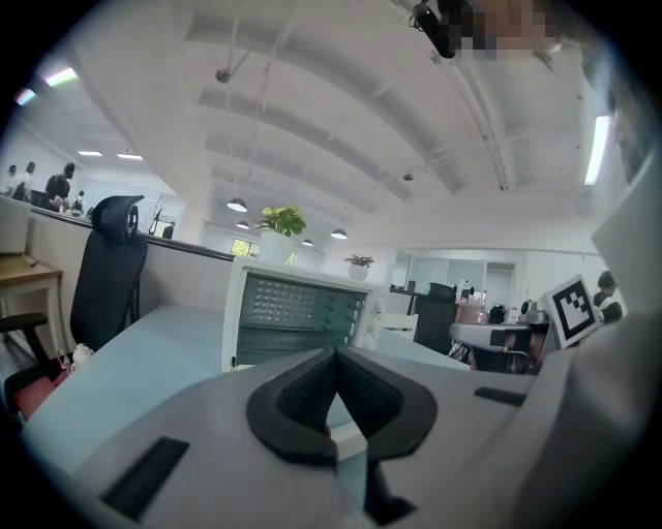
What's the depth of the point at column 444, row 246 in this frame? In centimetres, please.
roughly 317.5 cm
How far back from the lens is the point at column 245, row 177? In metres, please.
roughly 3.574 m
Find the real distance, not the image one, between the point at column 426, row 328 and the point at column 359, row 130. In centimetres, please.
roughly 334.3 cm
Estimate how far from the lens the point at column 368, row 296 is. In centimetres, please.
roughly 42.8 cm
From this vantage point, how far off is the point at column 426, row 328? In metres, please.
roughly 1.237 m
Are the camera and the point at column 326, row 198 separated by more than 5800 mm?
no
